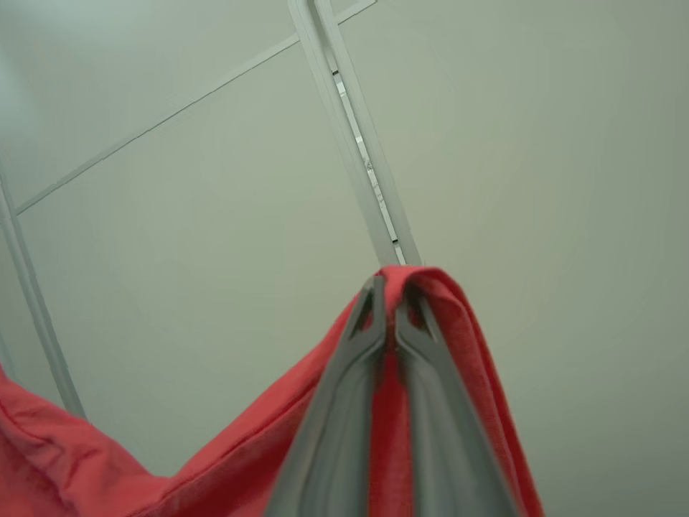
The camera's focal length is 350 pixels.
- How far off is the point at (92, 309) from whoever took this picture? (in metres) Leave out the unit.
= 0.965
- Who's farther from the camera here, the point at (200, 420) or the point at (565, 141)?
= point at (200, 420)
- I want to know how far the point at (44, 46) is from the camera. (in metres) Leave out the unit.
= 0.928
- The point at (119, 402) or the point at (583, 100), which one's closer?
= point at (583, 100)
- How far does the camera sit from the point at (0, 19)? (in metres) Leave out the unit.
= 0.974
